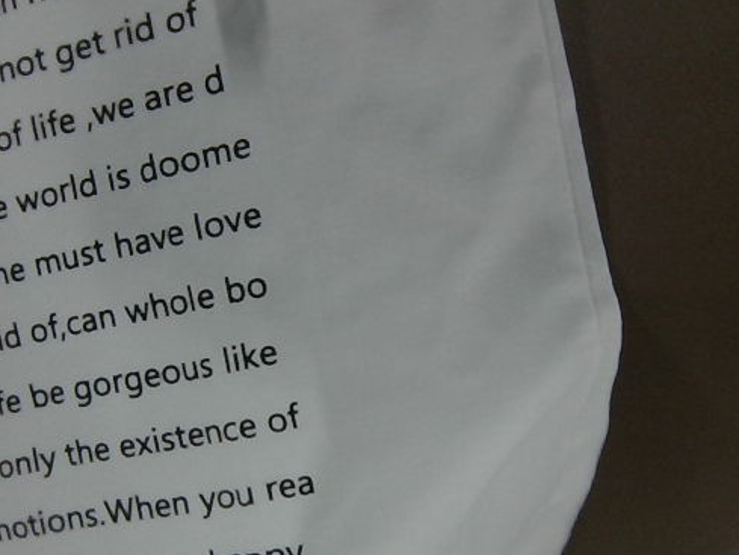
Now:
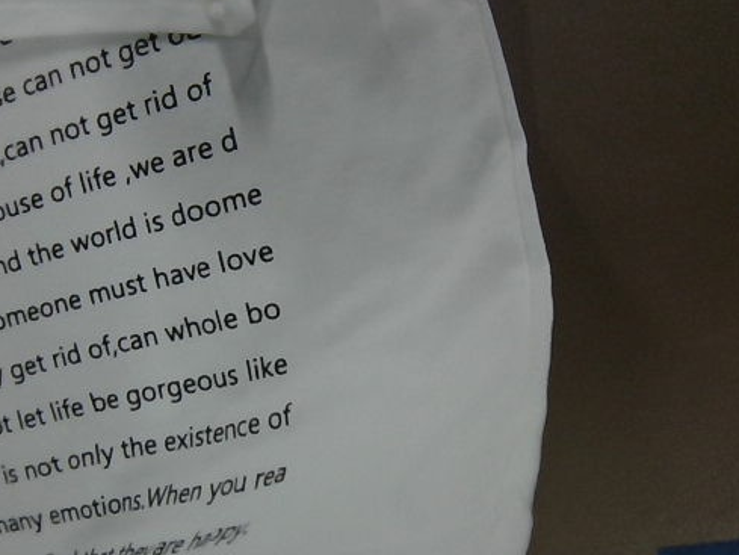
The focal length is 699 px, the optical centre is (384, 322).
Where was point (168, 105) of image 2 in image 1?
[143, 36]
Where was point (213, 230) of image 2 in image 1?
[190, 188]
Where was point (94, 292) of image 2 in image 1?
[41, 261]
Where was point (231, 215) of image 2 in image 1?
[213, 170]
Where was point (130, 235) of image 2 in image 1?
[89, 192]
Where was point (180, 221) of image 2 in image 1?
[150, 176]
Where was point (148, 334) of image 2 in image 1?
[105, 314]
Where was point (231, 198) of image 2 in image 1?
[214, 150]
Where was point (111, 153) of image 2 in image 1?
[70, 93]
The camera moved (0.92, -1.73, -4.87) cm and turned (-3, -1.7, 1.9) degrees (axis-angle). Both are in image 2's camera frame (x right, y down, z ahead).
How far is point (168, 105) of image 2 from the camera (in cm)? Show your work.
Same point in image 1: (143, 36)
Lens distortion: small
Corrected for the turn = (143, 36) rotated by (3, 1.7, -1.9) degrees = (151, 3)
Parallax in y = 3 - 105 = -102 px
Pixels from centre = 3 - 322 = -319 px
Depth = (focal length × move down - pixels from centre × move ahead) / parallax = (699 × (-1.73) - (-319) × (-4.87)) / (-102) = (-1209.27 - 1553.53) / (-102) = -2762.8 / (-102) = 27.1 cm
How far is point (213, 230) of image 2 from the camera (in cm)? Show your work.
Same point in image 1: (190, 188)
Lens distortion: small
Corrected for the turn = (190, 188) rotated by (3, 1.7, -1.9) degrees = (205, 157)
Parallax in y = 157 - 230 = -73 px
Pixels from centre = 157 - 322 = -165 px
Depth = (focal length × move down - pixels from centre × move ahead) / parallax = (699 × (-1.73) - (-165) × (-4.87)) / (-73) = (-1209.27 - 803.55) / (-73) = -2012.82 / (-73) = 27.6 cm
